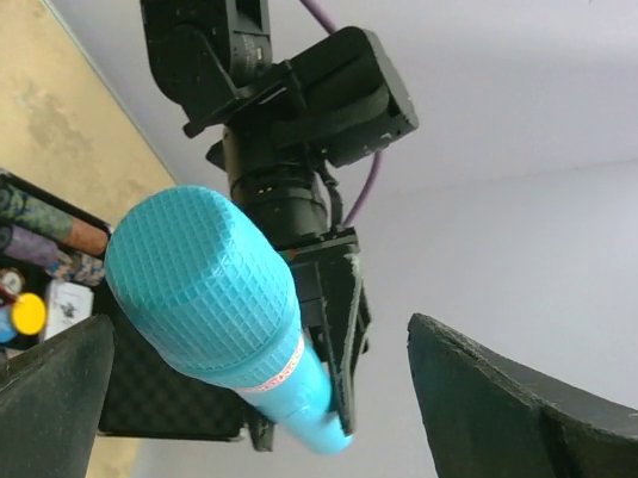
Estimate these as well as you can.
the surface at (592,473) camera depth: 7.1 cm
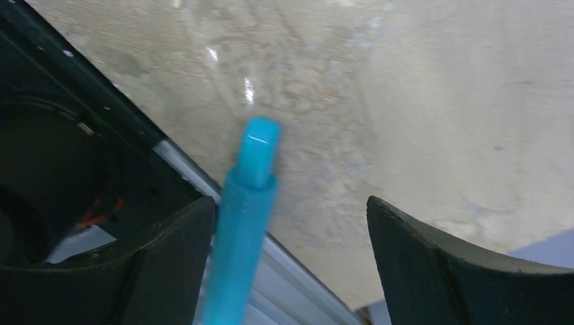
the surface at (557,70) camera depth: 15.7 cm
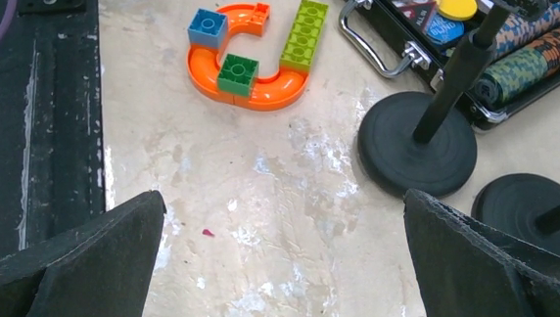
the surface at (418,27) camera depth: 45.9 cm
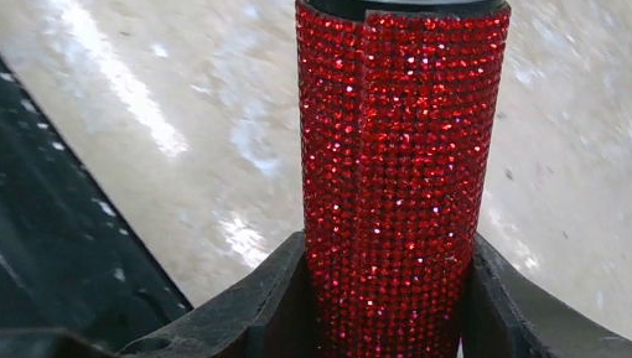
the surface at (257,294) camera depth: 9.7 cm
